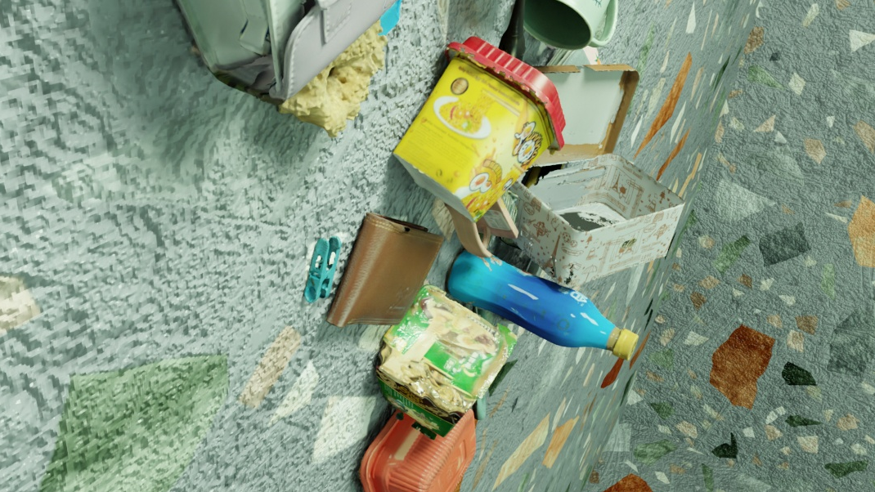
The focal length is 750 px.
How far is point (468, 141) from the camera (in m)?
0.601
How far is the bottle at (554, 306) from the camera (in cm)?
83.7
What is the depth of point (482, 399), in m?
0.948
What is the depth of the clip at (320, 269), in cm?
59.3
